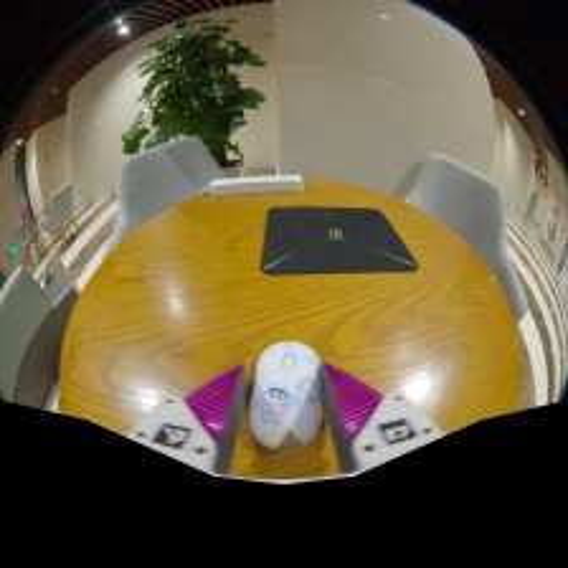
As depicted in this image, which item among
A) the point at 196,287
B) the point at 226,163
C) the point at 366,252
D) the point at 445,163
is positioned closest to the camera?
the point at 196,287

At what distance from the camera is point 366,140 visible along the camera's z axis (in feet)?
2.682

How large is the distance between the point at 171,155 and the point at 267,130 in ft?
8.901

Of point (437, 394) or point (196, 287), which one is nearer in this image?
point (437, 394)

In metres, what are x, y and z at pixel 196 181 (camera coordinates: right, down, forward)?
(-0.459, -0.533, 1.010)

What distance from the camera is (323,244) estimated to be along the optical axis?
1.146 feet

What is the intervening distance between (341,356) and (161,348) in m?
0.203

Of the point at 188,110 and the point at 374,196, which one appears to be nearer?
the point at 374,196

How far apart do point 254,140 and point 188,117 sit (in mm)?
2334

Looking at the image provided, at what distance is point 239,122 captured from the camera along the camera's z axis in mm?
1041

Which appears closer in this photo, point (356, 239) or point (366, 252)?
point (366, 252)

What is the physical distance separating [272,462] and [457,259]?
1.422 feet

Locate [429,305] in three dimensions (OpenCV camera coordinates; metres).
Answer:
(0.198, 0.030, 0.254)

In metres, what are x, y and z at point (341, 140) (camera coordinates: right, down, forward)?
(0.257, -0.645, 0.831)

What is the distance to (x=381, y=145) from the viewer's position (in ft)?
2.706

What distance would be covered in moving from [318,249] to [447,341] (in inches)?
9.15

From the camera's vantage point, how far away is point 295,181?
50.1 cm

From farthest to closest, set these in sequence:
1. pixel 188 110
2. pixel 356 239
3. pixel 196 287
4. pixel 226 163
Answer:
pixel 226 163 > pixel 188 110 > pixel 356 239 > pixel 196 287

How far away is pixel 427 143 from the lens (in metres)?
0.767

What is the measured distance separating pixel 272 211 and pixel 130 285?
30.5 centimetres

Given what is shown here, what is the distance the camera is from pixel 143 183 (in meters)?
0.848

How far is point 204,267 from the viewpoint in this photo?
0.323 metres

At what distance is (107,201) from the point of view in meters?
3.081
